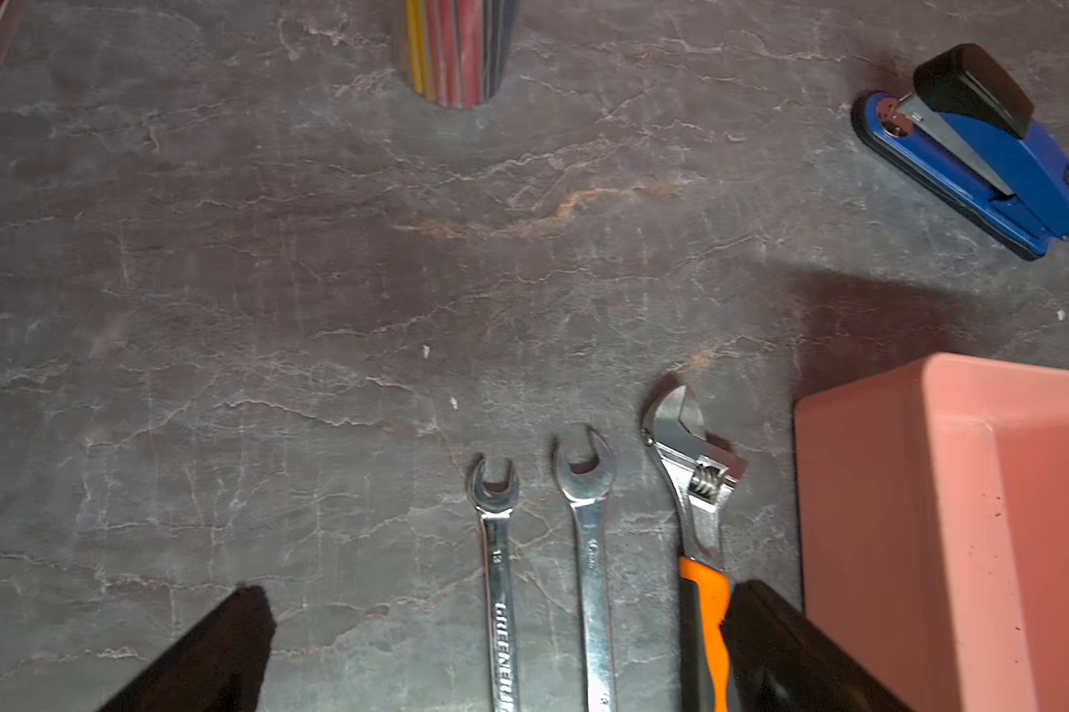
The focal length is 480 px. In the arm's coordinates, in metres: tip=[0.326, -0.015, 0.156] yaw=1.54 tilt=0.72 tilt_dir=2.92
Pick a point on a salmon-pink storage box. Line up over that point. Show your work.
Salmon-pink storage box: at (994, 483)
Where the gripper would land: (451, 518)
Gap right in the picture ≈ 0.325 m
Gap up in the picture ≈ 0.012 m
Picture right, in the arm's axes = (cos(yaw), sin(yaw)) = (cos(1.54), sin(1.54)) = (0.031, 1.000)
Picture up, in the arm's axes = (-sin(yaw), cos(yaw)) = (-1.000, 0.031)
Move = gap right × picture right + gap up × picture up = 0.325 × (0.031, 1.000) + 0.012 × (-1.000, 0.031) = (-0.002, 0.325) m
Goal = tip + move = (0.326, -0.015) + (-0.002, 0.325) = (0.324, 0.310) m
Length of the move = √((-0.002)² + 0.325²) = 0.325 m
Lined up before the move (within 0.02 m)? 0.325 ≥ 0.02, so no
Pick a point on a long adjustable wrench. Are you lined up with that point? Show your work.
Long adjustable wrench: at (700, 471)
Where the gripper would land: (451, 518)
Gap right in the picture ≈ 0.129 m
Gap up in the picture ≈ 0.020 m
Picture right, in the arm's axes = (cos(yaw), sin(yaw)) = (cos(1.54), sin(1.54)) = (0.031, 1.000)
Picture up, in the arm's axes = (-sin(yaw), cos(yaw)) = (-1.000, 0.031)
Move = gap right × picture right + gap up × picture up = 0.129 × (0.031, 1.000) + 0.020 × (-1.000, 0.031) = (-0.016, 0.130) m
Goal = tip + move = (0.326, -0.015) + (-0.016, 0.130) = (0.310, 0.115) m
Length of the move = √((-0.016)² + 0.130²) = 0.131 m
Lined up (within 0.02 m)? 0.131 ≥ 0.02, so no
